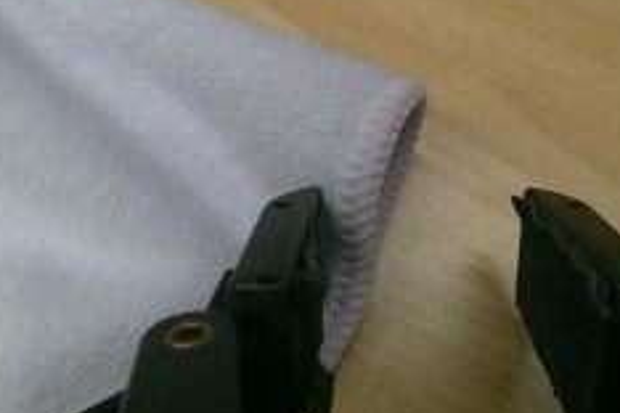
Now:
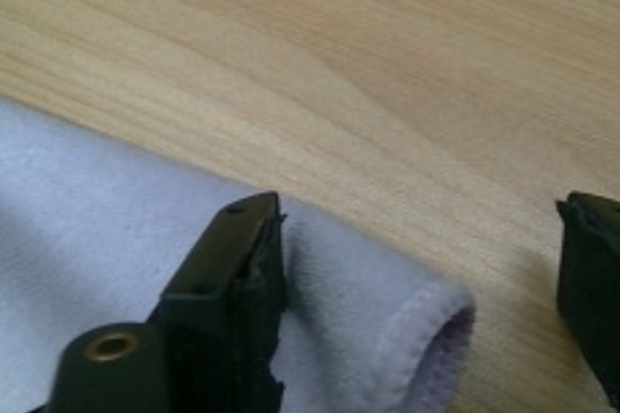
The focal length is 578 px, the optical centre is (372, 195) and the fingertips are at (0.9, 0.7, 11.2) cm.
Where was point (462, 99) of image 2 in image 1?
[399, 41]
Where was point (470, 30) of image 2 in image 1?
out of view
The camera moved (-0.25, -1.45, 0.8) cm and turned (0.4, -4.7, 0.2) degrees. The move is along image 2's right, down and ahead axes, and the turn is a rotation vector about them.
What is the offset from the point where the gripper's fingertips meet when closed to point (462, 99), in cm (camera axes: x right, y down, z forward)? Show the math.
Same point in image 1: (399, 41)
Lens distortion: small
Corrected for the turn = (399, 41) rotated by (-0.4, 4.7, -0.2) degrees = (446, 44)
Shift in y = 44 - 99 = -55 px
Pixels from centre = 44 - 195 = -151 px
Depth = (focal length × move down - pixels from centre × move ahead) / shift = (578 × (-1.45) - (-151) × 0.8) / (-55) = (-838.1 - (-120.8)) / (-55) = -717.3 / (-55) = 13.0 cm
Right of the camera = (x - centre x) × depth / focal length = (462 - 372) × 13.0 / 578 = 2.0 cm
Down from the camera = (y - centre y) × depth / focal length = (99 - 195) × 13.0 / 578 = -2.2 cm
From the fingertips = (right, down, depth) - fingertips = (2.0, -2.2, 13.0) - (0.9, 0.7, 11.2) = (1.1, -2.9, 1.8) cm
Between the fingers? no
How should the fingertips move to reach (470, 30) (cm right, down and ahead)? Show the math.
Same point in image 1: out of view, so can't triangulate
Depth by eye ≈ 13.7 cm
Right of the camera = (x - centre x) × depth / focal length = (470 - 372) × 13.7 / 578 = 2.3 cm
Down from the camera = (y - centre y) × depth / focal length = (30 - 195) × 13.7 / 578 = -3.9 cm
From the fingertips = (right, down, depth) - fingertips = (2.3, -3.9, 13.7) - (0.9, 0.7, 11.2) = (1.4, -4.6, 2.5) cm
Between the fingers? no
